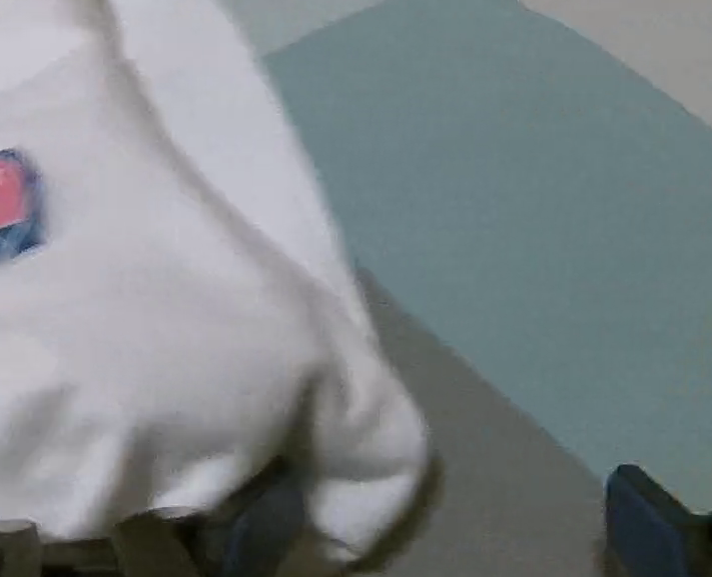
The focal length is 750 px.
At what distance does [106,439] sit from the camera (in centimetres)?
11.6

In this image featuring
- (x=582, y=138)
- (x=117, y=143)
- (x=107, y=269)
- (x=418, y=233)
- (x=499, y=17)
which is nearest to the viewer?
(x=107, y=269)

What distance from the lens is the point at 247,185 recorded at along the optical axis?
0.25m

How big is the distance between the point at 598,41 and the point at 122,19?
22.1 centimetres

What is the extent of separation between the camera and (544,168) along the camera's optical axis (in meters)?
0.28

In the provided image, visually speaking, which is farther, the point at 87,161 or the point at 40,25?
the point at 40,25

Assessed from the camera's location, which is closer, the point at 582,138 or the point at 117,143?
the point at 117,143

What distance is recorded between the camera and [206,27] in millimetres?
303

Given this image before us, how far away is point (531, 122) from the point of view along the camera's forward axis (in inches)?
11.48

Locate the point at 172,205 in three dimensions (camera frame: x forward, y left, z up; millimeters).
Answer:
(160, 41, 18)

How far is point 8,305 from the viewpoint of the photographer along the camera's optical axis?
138mm

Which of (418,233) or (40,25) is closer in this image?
(40,25)

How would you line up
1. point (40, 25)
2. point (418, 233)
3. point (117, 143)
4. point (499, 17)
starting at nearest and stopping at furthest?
point (117, 143) < point (40, 25) < point (418, 233) < point (499, 17)

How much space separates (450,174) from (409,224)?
0.099 ft

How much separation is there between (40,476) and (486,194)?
0.19m

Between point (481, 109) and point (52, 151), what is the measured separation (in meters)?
0.18

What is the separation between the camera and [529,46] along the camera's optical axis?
1.057 feet

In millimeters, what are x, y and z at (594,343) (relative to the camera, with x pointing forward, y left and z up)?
(234, -77, -18)

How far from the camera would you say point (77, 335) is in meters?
0.13

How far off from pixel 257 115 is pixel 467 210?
0.278 feet

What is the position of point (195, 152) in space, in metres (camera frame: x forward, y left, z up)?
(0.255, 0.057, 0.047)

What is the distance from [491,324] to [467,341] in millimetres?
11

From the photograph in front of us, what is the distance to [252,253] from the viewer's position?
0.15m
